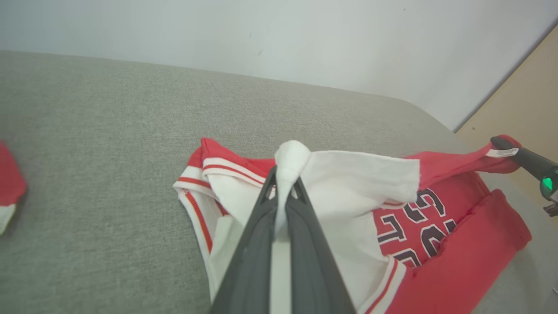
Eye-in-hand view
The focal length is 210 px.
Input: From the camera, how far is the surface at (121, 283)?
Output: 4.4 in
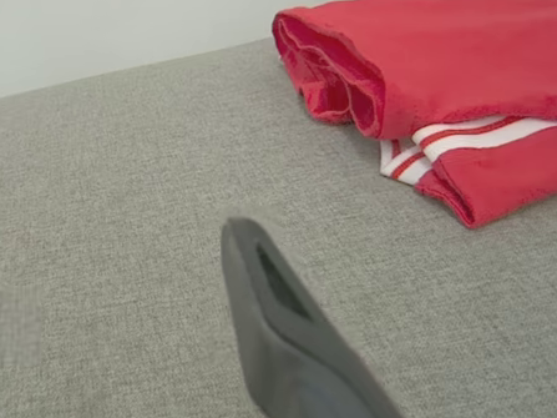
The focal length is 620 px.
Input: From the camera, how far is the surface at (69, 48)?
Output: 21.5 in
